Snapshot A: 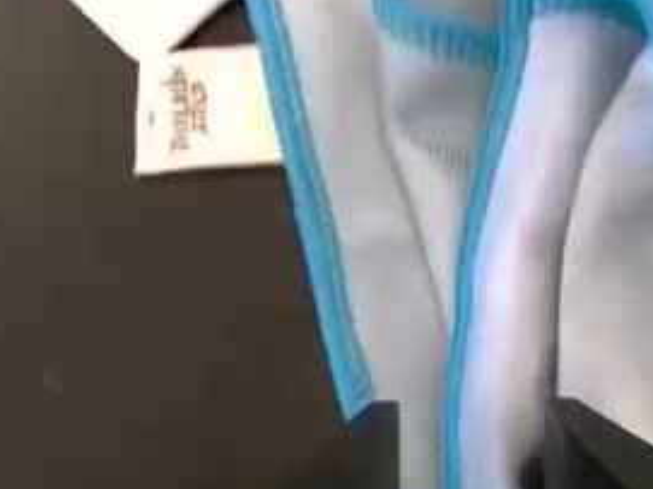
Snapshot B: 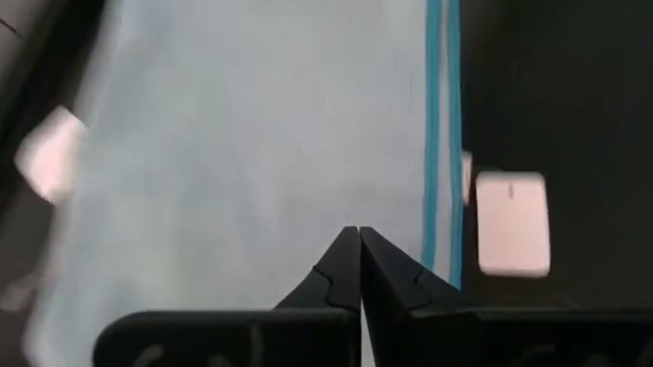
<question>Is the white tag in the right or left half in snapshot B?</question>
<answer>right</answer>
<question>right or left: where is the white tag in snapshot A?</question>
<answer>left</answer>
